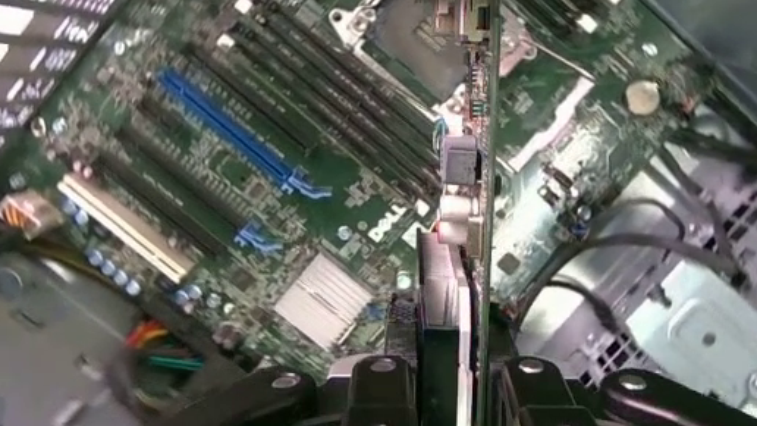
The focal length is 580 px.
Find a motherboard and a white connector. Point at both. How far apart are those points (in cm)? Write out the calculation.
Motherboard: pixel (235, 156), depth ≈ 33.2 cm
White connector: pixel (99, 203), depth ≈ 32.2 cm
Offset in the image plane ≈ 7.8 cm
Depth offset = 33.2 - 32.2 = 1.0 cm
Total distance = √(offset in the image plane² + depth offset²) = √(7.8² + 1.0²) = 7.9 cm
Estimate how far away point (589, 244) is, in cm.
32.3
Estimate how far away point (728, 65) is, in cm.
31.5
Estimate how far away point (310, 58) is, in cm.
32.4
